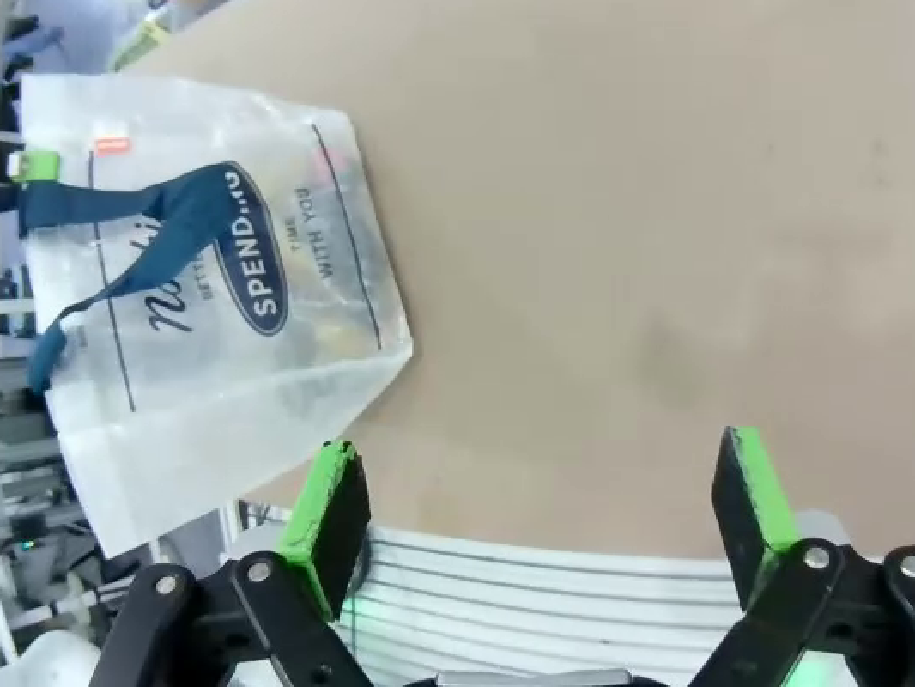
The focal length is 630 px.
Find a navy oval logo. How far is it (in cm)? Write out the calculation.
Location: (249, 256)
Edges: (227, 170), (268, 335)
Apparent span = √((268 − 227)² + (335 − 170)²) = 170 px
Real span ≈ 10.6 cm
Distance = focal length × real span ÷ apparent span = 630 × 10.6 ÷ 170 = 39.3 cm
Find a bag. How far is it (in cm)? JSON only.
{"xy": [222, 310], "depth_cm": 35.1}
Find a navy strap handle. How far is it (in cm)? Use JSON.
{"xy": [194, 210], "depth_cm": 34.6}
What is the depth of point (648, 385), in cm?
38.3
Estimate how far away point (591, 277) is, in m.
0.401
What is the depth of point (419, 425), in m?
0.475
